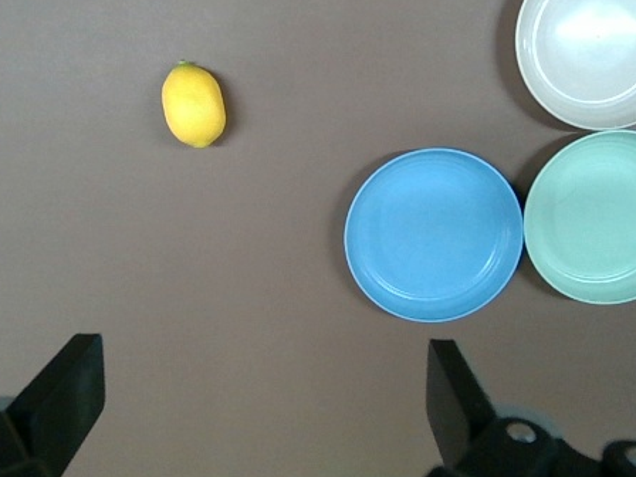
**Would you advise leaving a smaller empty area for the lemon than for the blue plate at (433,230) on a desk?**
Yes.

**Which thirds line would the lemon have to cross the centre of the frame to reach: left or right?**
Right.

